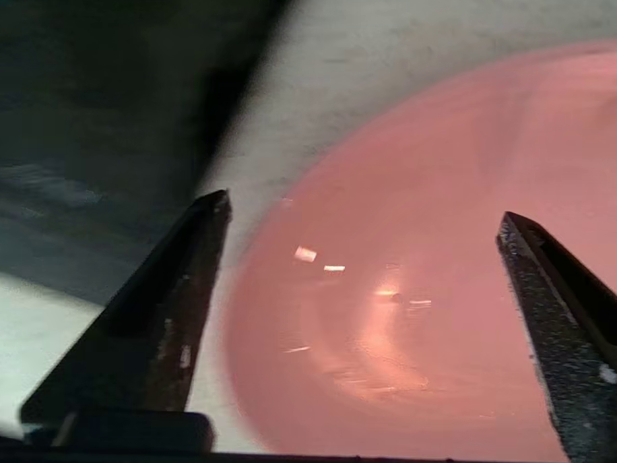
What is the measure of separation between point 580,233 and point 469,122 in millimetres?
71

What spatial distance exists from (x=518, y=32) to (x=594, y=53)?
0.026 metres

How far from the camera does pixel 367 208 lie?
0.154 metres

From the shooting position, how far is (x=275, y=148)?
14.1 cm

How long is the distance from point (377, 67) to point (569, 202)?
0.092m

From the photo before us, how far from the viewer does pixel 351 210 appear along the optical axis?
0.155 meters

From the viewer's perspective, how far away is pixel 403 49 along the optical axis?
0.403 feet

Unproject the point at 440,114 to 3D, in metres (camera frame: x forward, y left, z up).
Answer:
(0.136, -0.041, 0.037)

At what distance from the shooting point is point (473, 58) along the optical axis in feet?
0.414

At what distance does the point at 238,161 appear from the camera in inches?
5.66

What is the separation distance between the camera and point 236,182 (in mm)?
148

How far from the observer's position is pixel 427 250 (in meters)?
0.167

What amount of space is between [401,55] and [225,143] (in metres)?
0.060

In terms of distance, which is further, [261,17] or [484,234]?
[484,234]

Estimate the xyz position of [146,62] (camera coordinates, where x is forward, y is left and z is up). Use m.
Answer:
(0.125, 0.045, 0.048)

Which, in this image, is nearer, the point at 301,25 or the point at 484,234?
the point at 301,25

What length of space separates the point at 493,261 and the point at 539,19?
3.43 inches

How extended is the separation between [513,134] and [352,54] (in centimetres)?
6.1

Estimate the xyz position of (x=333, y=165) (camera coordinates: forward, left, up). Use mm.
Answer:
(144, -8, 22)

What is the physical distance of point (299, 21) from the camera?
0.387 feet
